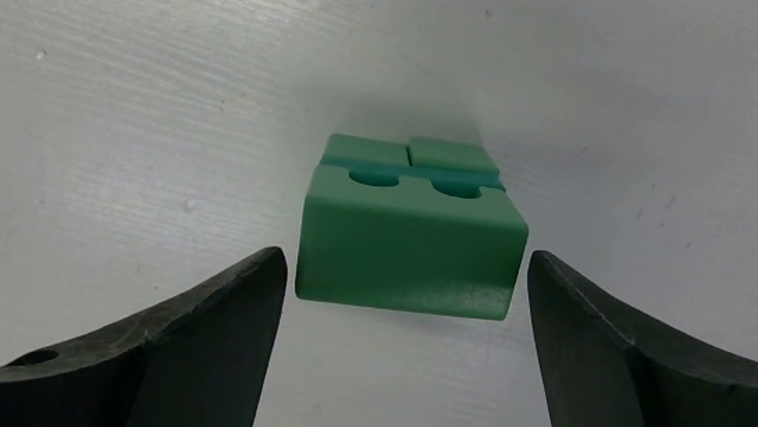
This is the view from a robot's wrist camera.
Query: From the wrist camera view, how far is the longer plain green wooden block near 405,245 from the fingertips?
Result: 10 mm
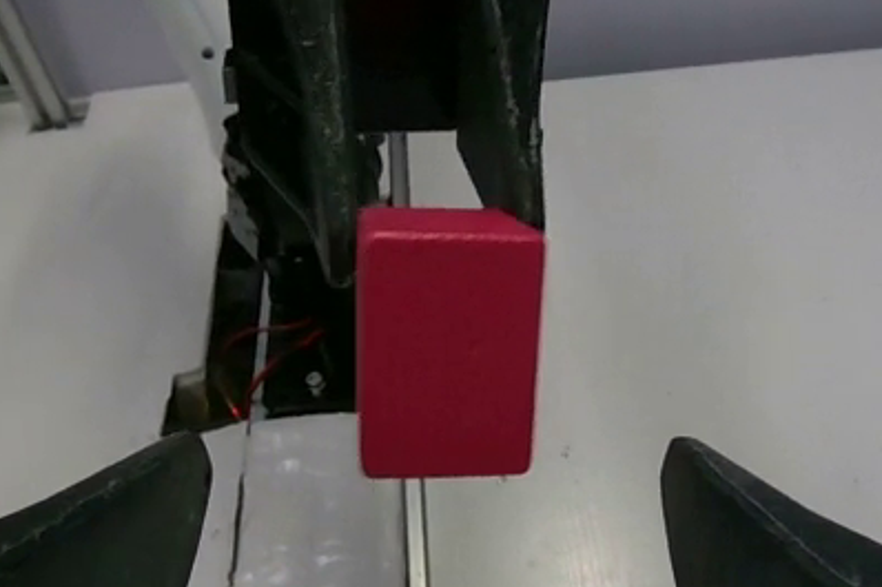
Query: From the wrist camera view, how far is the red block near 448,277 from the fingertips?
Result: 31 mm
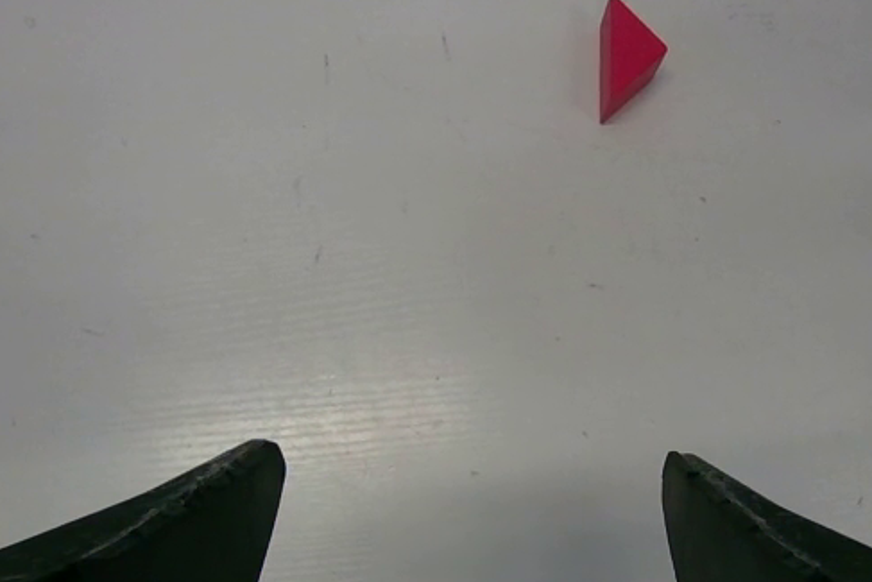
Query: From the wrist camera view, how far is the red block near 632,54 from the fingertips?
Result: 283 mm
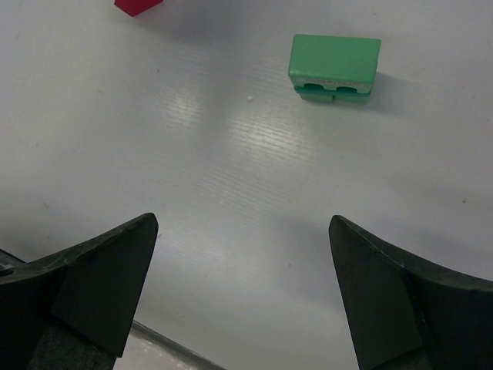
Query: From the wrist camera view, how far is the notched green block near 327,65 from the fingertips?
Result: 129 mm
